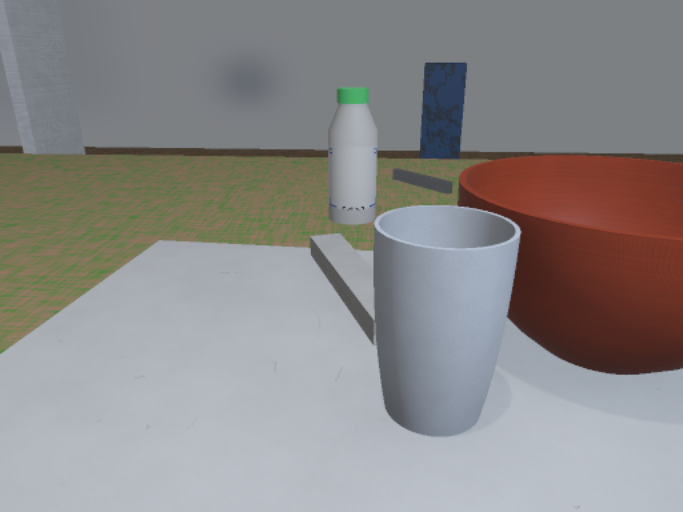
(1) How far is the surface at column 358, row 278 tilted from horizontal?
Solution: 0°
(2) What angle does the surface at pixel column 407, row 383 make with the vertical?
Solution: 6°
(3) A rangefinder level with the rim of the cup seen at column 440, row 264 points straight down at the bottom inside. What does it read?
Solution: 0.086 m
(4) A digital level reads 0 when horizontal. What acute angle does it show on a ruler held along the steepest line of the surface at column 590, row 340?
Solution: 55°
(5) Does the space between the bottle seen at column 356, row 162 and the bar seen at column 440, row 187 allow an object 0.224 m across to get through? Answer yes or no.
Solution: no
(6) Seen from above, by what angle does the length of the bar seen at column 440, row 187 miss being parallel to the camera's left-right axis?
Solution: 54°
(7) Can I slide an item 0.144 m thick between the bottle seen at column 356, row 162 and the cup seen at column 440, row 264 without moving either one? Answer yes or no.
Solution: yes
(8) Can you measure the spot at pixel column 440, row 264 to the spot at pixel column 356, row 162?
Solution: 0.310 m
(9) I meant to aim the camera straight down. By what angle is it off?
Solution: 68°
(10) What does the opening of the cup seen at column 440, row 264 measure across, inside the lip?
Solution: 0.055 m
